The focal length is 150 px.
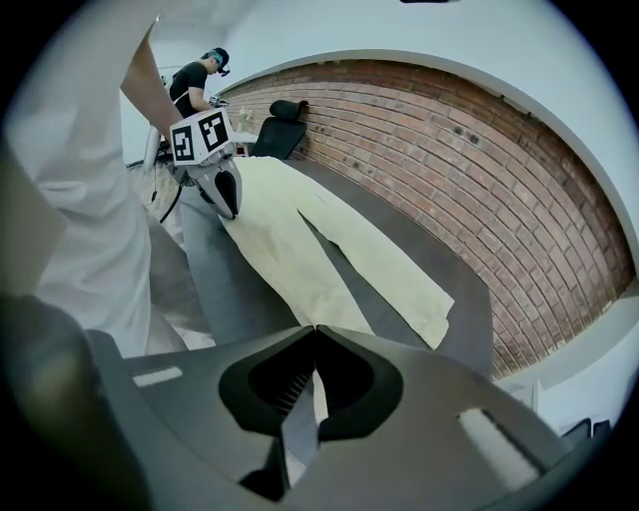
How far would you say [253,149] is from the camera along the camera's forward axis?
104.4 cm

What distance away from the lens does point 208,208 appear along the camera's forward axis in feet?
1.04

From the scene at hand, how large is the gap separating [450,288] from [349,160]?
785 millimetres

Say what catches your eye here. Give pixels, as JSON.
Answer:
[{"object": "brick wall", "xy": [478, 180]}, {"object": "office chair", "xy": [285, 111]}, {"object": "person", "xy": [200, 81]}]

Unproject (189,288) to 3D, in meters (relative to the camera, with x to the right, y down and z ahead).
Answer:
(-0.191, 0.056, 0.180)

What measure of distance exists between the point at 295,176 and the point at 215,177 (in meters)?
0.41

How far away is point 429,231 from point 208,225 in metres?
0.81

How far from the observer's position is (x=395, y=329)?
0.727 feet

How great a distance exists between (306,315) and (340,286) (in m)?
0.09

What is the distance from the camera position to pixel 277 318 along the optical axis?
0.19 m

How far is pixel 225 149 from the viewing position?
20.3cm

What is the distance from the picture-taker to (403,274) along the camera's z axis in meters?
0.33

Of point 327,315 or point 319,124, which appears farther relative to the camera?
point 319,124

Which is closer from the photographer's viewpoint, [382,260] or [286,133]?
[382,260]

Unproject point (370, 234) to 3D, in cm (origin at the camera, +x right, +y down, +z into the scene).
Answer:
(15.2, -5.0, 41.5)

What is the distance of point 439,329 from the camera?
22.8 centimetres

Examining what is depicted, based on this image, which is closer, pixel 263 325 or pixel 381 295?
pixel 263 325

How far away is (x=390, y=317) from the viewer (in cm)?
23.7
